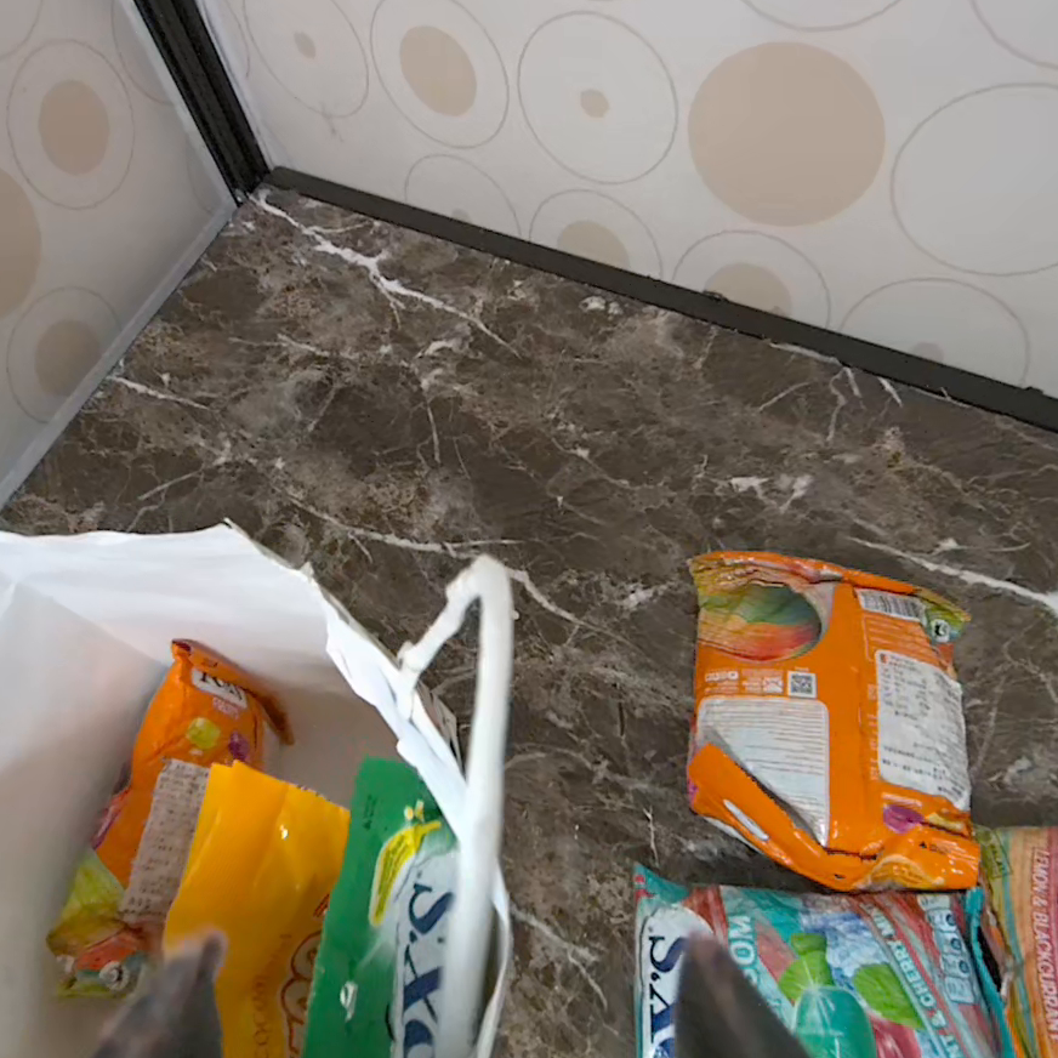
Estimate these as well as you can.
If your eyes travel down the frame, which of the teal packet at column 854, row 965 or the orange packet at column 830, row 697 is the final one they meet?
the teal packet
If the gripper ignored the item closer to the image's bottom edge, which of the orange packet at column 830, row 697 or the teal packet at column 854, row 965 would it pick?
the orange packet
